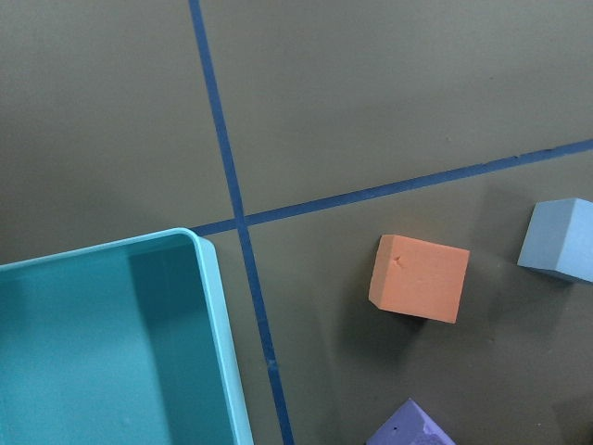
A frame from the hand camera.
Query: Pixel (x=309, y=110): less than 60 centimetres from camera? Answer yes or no.
Result: yes
Query: Calculate the distance from pixel (x=327, y=296) to pixel (x=312, y=125).
Result: 16.2 centimetres
Query: So how far away from us is pixel (x=58, y=362) in this picture?
Result: 40.2 centimetres
Query: What depth would a depth sensor at the camera report for pixel (x=508, y=326)?
Result: 40.8 centimetres
Query: please estimate depth for pixel (x=327, y=296)
Result: 40.6 centimetres
Query: Tell me how far it is between pixel (x=309, y=110) and pixel (x=545, y=377).
Result: 33.7 centimetres
Query: How far does pixel (x=58, y=362) sit from pixel (x=508, y=326)?
Result: 42.4 centimetres
Query: Find the distance between pixel (x=60, y=18) and the camera.
Result: 40.6 centimetres
